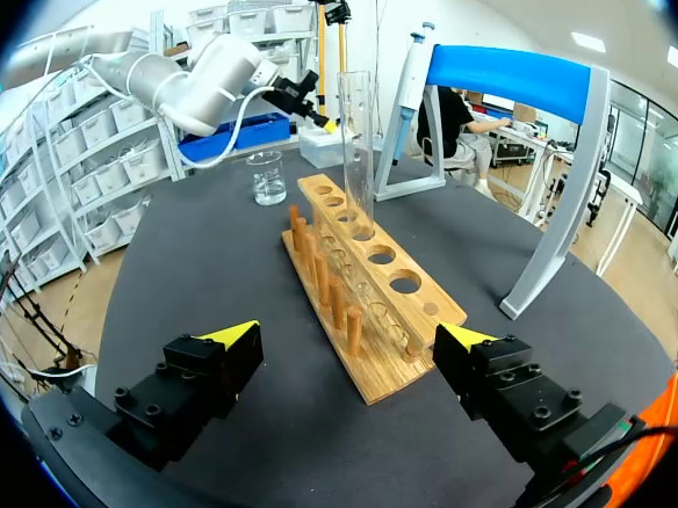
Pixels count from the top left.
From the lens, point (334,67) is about 1.83m away.
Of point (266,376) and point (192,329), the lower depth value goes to point (266,376).
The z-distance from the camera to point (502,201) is 1.93m.
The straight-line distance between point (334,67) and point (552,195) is 2.49m.
